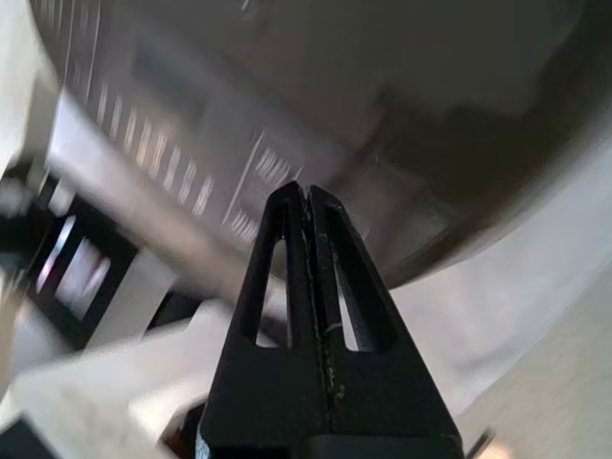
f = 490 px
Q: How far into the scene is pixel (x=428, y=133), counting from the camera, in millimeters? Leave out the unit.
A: 144
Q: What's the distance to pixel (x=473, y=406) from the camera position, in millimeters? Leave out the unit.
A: 383
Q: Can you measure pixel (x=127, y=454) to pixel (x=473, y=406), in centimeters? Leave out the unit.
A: 26.1
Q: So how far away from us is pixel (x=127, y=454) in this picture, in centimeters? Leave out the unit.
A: 23.1
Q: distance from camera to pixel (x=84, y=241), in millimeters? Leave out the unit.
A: 484
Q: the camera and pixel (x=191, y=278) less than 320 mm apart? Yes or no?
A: no
